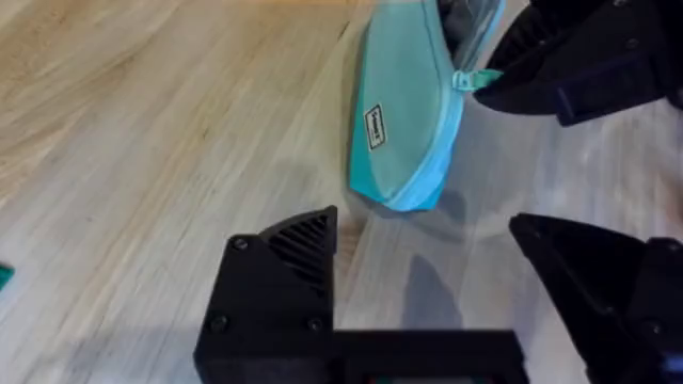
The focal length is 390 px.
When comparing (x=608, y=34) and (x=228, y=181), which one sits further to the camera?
(x=228, y=181)

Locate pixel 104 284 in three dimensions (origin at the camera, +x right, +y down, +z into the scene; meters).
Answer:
(-0.150, 0.056, 0.249)

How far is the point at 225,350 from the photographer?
101mm

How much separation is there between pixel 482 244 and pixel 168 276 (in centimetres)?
24.9

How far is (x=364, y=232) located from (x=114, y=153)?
0.195m

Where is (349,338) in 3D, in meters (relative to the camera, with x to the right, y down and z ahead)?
(0.003, 0.037, 0.101)

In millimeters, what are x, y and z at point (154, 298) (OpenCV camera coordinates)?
(-120, 66, 253)

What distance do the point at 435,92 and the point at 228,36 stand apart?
20.2cm

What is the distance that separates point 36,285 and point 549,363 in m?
0.365

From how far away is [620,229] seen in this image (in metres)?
0.380

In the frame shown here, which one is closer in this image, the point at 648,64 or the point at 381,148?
the point at 648,64

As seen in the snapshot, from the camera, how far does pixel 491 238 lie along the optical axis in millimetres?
338

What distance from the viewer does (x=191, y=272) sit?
0.265m

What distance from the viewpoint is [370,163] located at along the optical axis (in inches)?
11.79

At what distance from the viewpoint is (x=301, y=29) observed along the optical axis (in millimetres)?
377

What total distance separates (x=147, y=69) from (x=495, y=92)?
10.52 inches

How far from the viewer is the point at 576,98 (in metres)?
0.205

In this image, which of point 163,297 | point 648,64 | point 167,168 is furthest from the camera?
point 167,168

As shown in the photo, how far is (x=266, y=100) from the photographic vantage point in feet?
1.099

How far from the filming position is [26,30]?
0.305 metres

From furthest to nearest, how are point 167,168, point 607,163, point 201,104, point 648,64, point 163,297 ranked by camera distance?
point 607,163 → point 201,104 → point 167,168 → point 163,297 → point 648,64

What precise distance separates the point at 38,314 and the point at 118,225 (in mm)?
67

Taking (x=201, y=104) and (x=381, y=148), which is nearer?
(x=381, y=148)
